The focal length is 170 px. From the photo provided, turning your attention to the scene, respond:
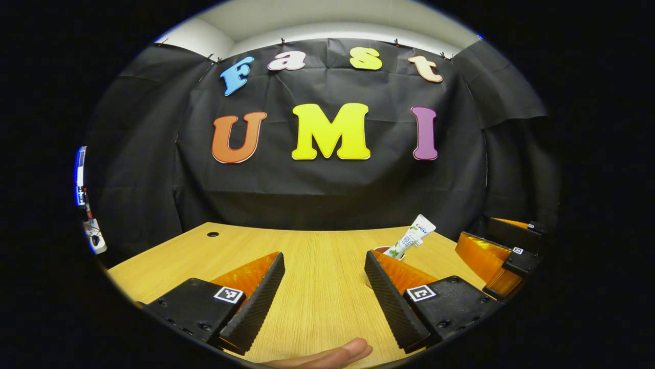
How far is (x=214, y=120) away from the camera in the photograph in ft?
2.177

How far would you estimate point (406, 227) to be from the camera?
70.9 centimetres

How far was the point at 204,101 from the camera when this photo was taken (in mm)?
617

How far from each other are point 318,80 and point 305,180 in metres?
0.582

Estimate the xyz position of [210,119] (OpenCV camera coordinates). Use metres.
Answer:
(-0.628, -0.431, 0.653)

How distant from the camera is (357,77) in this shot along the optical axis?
0.646 m

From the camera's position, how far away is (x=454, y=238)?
0.623 m

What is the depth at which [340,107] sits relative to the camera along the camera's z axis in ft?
2.169

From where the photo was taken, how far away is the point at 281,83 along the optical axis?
2.159 ft

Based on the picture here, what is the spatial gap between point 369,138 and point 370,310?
27.33 inches

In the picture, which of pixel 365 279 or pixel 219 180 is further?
pixel 219 180

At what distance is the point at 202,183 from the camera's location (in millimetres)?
663

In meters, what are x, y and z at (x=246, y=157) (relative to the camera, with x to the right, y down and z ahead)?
(-0.365, -0.170, 0.685)

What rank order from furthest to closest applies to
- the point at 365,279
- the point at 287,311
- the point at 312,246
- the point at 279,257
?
the point at 312,246 > the point at 365,279 > the point at 287,311 > the point at 279,257

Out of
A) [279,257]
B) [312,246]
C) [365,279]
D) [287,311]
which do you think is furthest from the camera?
[312,246]

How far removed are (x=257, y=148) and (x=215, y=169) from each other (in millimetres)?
254

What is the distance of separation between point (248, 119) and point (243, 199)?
1.463 feet

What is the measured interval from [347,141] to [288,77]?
51.6 centimetres

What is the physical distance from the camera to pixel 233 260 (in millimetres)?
403

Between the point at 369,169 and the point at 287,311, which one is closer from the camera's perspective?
the point at 287,311

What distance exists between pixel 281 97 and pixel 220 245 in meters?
0.794

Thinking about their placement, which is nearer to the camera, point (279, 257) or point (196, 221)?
point (279, 257)

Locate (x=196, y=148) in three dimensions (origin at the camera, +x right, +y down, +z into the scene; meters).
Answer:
(-0.669, -0.239, 0.636)
